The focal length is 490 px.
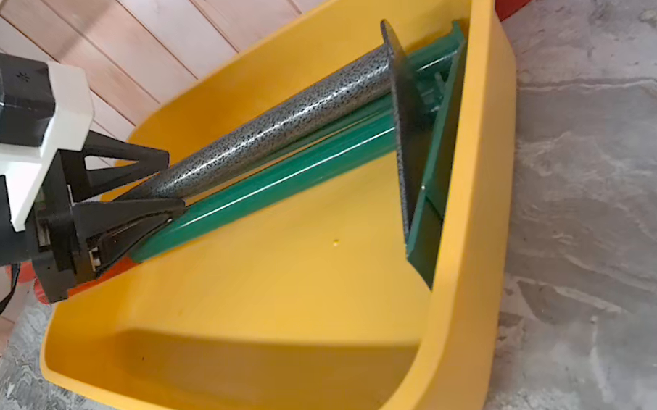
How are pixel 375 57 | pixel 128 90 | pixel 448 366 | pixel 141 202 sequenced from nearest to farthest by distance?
pixel 448 366 < pixel 375 57 < pixel 141 202 < pixel 128 90

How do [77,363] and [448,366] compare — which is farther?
[77,363]

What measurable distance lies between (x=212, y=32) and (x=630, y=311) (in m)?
0.413

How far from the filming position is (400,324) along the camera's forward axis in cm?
26.2

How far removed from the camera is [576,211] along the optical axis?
245 millimetres

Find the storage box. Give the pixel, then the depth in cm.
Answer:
(466,336), 18.5 cm

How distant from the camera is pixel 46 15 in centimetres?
50.7

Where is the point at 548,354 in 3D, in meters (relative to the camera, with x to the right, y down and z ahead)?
(0.083, 0.057, 0.221)

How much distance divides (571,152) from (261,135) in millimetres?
149

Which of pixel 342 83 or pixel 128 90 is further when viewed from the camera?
pixel 128 90

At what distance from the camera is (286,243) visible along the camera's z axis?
1.137 feet

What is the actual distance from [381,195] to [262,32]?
0.248 meters

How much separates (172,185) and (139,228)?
0.034m

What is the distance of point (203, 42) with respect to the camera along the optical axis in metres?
0.504

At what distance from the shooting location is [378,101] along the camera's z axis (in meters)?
0.276

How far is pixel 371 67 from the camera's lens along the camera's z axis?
26.3 centimetres

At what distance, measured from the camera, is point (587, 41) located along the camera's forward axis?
0.945ft

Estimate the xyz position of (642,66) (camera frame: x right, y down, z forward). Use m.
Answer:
(0.132, -0.056, 0.264)
